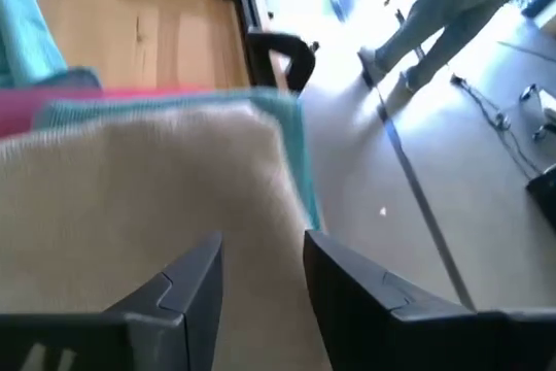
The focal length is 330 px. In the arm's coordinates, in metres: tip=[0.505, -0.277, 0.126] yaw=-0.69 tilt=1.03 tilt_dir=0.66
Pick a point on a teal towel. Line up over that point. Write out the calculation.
Teal towel: at (64, 112)
Where the gripper would land: (241, 267)
Error right in the image ≈ -0.086 m
Error up in the image ≈ 0.079 m
Image right, in the arm's axes = (cos(yaw), sin(yaw)) = (cos(-0.69), sin(-0.69)) = (0.771, -0.637)
Image up, in the arm's axes = (-sin(yaw), cos(yaw)) = (0.637, 0.771)
Move = error right * image right + error up * image up = -0.086 * (0.771, -0.637) + 0.079 * (0.637, 0.771) = (-0.016, 0.116) m
New position = tip + move = (0.505, -0.277) + (-0.016, 0.116) = (0.489, -0.161) m
Distance to move = sqrt((-0.016)^2 + 0.116^2) = 0.117 m
Already lined up (within 0.02 m)? 0.117 >= 0.02, so no
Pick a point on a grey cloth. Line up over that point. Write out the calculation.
Grey cloth: at (73, 205)
Where the gripper would land: (241, 267)
Error right in the image ≈ -0.066 m
Error up in the image ≈ 0.025 m
Image right, in the arm's axes = (cos(yaw), sin(yaw)) = (cos(-0.69), sin(-0.69)) = (0.771, -0.637)
Image up, in the arm's axes = (-sin(yaw), cos(yaw)) = (0.637, 0.771)
Move = error right * image right + error up * image up = -0.066 * (0.771, -0.637) + 0.025 * (0.637, 0.771) = (-0.035, 0.061) m
New position = tip + move = (0.505, -0.277) + (-0.035, 0.061) = (0.470, -0.216) m
Distance to move = sqrt((-0.035)^2 + 0.061^2) = 0.070 m
Already lined up (within 0.02 m)? 0.070 >= 0.02, so no
